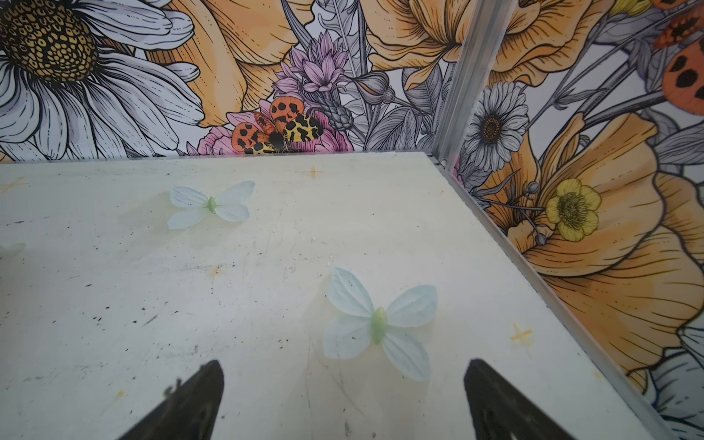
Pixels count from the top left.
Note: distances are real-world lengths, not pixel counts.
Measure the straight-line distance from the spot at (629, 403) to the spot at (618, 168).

about 7.4 inches

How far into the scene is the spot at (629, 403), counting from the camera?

about 7.2 inches

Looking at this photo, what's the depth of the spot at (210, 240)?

about 10.3 inches

